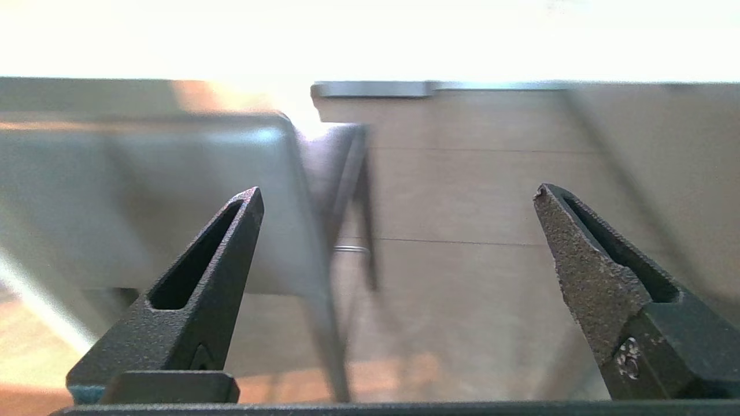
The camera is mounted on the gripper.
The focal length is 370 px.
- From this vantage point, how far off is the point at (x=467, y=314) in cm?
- 106.5 cm
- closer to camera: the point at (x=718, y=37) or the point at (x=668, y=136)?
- the point at (x=718, y=37)
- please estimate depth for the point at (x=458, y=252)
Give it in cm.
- 123.9 cm
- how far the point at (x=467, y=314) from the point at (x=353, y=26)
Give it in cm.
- 92.7 cm
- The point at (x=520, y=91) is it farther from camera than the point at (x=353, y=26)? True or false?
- true
